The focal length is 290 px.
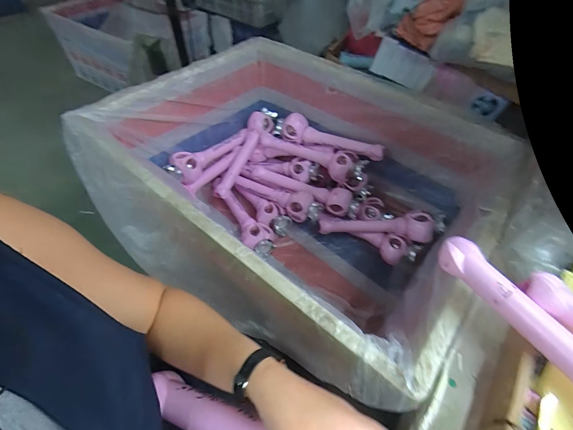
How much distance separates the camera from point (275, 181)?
0.950 metres

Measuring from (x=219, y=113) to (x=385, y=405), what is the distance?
0.835 metres

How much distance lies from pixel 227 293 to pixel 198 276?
0.062m

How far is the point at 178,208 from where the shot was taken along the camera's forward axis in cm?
47.7

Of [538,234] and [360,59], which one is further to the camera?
[360,59]

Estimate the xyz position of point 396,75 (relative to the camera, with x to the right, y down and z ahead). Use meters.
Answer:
(0.292, -0.370, 0.757)

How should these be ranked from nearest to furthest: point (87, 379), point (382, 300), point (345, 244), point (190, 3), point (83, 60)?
point (87, 379), point (382, 300), point (345, 244), point (190, 3), point (83, 60)

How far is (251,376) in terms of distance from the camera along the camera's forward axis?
0.818 ft

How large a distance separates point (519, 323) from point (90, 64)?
2224 mm

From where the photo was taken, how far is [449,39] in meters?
0.608

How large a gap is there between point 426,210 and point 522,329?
1.924ft

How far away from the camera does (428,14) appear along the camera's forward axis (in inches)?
24.54

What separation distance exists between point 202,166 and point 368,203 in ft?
1.808

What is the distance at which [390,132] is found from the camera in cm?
78.1

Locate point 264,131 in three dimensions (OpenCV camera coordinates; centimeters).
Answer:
(-7.6, -28.6, 98.3)

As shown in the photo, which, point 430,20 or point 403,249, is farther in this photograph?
point 403,249

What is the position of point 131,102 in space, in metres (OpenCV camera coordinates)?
(-0.358, -0.258, 0.661)

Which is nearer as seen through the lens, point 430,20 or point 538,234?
point 538,234

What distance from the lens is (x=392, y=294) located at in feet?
2.663

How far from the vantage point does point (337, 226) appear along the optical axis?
0.894m

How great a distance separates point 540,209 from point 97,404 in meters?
0.552

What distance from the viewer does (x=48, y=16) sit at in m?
1.567

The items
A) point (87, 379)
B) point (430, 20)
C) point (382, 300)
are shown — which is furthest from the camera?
point (382, 300)
